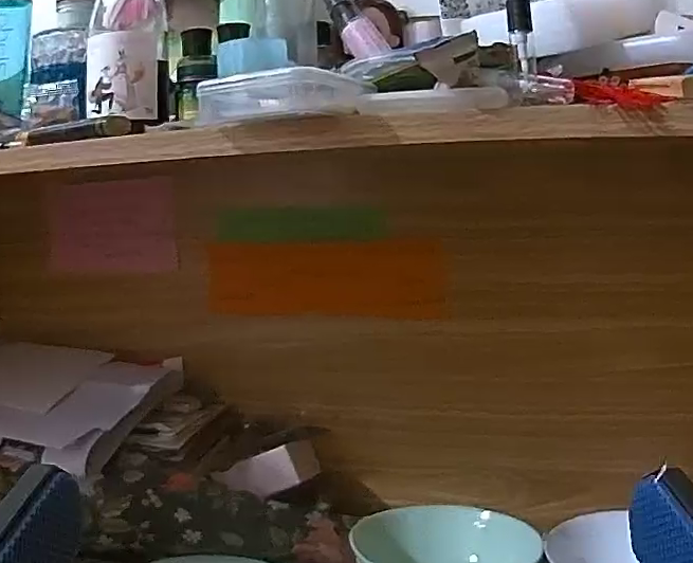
### If you measured from the camera, would the spot at (x=2, y=324) or the spot at (x=5, y=80) be closer?
The spot at (x=5, y=80)

### If you measured from the camera, would the spot at (x=233, y=173) or the spot at (x=583, y=59) be closer?
The spot at (x=583, y=59)

### If you measured from the camera, would the spot at (x=101, y=237) or the spot at (x=614, y=450) be closer?
The spot at (x=614, y=450)

### How far is the spot at (x=375, y=75) from where the picture was taken?
31 centimetres

### Please give distance of the spot at (x=2, y=324) from the spot at (x=583, y=59).
61 centimetres

### What is the true 3D distance from the spot at (x=233, y=173) to the spot at (x=101, y=237)?
15 centimetres

